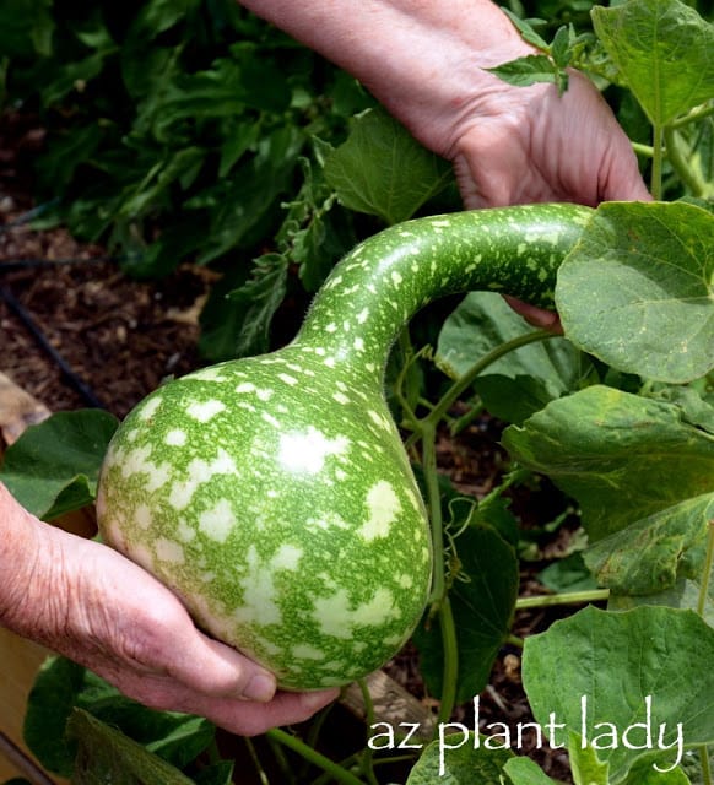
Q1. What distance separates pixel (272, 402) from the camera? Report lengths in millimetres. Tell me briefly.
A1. The depth at pixel (272, 402) is 828mm.

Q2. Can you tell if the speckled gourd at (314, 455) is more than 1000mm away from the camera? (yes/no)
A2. no

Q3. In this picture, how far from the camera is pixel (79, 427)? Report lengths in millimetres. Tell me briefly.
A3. The distance between the lens and pixel (79, 427) is 998mm.

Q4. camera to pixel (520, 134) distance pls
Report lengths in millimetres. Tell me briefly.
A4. Pixel (520, 134) lies at roughly 1016mm from the camera.

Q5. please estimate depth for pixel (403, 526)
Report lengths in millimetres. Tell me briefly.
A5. Pixel (403, 526) has a depth from the camera of 831mm.

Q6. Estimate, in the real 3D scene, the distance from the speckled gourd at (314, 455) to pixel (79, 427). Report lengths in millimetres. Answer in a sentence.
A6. As the crow flies, the speckled gourd at (314, 455) to pixel (79, 427) is 225mm.

